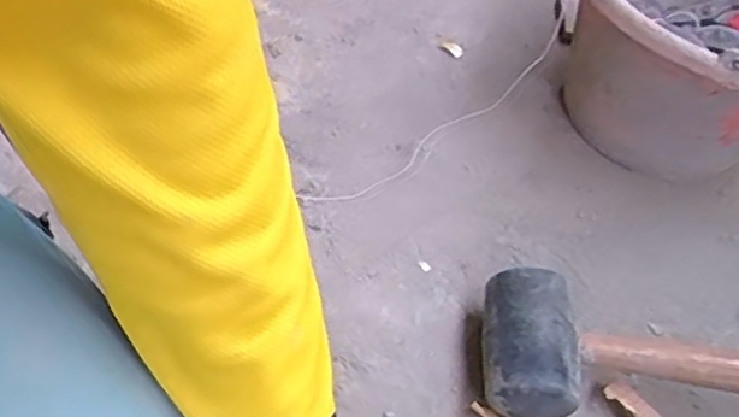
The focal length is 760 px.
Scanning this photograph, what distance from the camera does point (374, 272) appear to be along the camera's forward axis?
56.5 centimetres

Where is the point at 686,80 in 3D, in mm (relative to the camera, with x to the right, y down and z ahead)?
(224, -92, 562)

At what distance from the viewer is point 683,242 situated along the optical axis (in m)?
0.650

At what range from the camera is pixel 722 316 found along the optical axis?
2.004ft

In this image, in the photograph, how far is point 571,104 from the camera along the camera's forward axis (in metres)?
0.690

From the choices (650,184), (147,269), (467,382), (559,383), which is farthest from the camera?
(650,184)

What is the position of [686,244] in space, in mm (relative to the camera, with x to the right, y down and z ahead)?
(257, 28, 650)

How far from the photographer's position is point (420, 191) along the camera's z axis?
0.628 meters

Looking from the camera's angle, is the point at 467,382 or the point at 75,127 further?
the point at 467,382

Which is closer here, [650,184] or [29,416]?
[29,416]

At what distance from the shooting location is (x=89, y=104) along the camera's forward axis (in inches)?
7.72

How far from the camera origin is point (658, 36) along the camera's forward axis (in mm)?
547

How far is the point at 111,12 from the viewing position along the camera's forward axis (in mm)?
179

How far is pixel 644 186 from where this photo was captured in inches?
26.54

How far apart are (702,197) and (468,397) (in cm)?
30.8

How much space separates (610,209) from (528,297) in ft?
0.586

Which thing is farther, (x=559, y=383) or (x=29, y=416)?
(x=559, y=383)

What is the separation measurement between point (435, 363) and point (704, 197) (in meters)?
0.312

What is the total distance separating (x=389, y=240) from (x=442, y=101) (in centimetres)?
17.0

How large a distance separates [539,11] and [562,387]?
450 mm

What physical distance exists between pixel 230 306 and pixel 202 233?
32mm

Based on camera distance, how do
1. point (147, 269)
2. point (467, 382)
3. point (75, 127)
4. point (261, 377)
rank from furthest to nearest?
point (467, 382) > point (261, 377) > point (147, 269) > point (75, 127)

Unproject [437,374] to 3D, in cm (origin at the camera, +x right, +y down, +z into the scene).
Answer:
(4.5, 11.3, 53.0)
